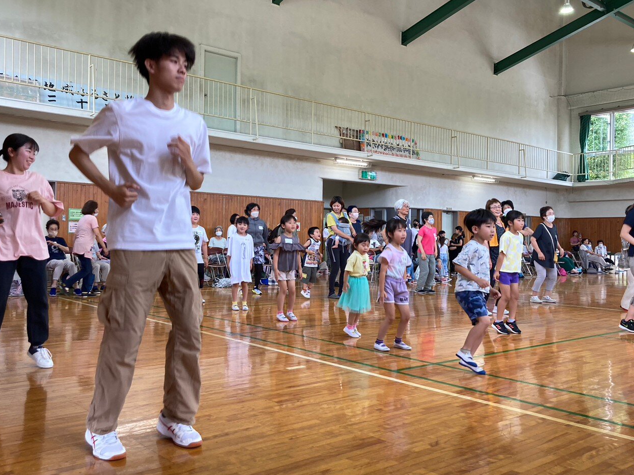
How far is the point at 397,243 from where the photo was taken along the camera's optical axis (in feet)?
17.9

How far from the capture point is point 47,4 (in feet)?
38.6

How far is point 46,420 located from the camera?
2957 millimetres

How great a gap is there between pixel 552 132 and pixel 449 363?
21882mm

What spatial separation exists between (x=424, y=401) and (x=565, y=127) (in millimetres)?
23601

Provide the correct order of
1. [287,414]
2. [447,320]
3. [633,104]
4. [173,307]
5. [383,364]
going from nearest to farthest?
[173,307] < [287,414] < [383,364] < [447,320] < [633,104]

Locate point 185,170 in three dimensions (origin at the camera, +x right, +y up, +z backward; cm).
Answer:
(-57, 29, -247)

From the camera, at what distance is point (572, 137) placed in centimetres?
2440

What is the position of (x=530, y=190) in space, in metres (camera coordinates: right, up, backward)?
(8.60, 1.90, -23.28)

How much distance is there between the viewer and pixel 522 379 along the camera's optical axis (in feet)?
13.9

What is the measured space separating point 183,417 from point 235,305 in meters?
5.64

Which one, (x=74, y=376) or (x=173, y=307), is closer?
(x=173, y=307)

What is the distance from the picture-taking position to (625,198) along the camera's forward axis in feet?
74.4

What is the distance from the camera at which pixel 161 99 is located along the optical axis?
8.11 feet

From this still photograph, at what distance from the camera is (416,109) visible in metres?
19.0

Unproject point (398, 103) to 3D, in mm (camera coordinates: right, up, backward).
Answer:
(2620, 4319, -18427)

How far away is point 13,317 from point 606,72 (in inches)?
926

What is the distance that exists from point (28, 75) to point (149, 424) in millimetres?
10617

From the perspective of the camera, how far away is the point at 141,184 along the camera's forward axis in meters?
2.40

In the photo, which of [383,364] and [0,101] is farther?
[0,101]

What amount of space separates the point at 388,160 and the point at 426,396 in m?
13.4

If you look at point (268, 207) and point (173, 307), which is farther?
point (268, 207)

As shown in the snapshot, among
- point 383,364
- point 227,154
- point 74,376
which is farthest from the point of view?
point 227,154
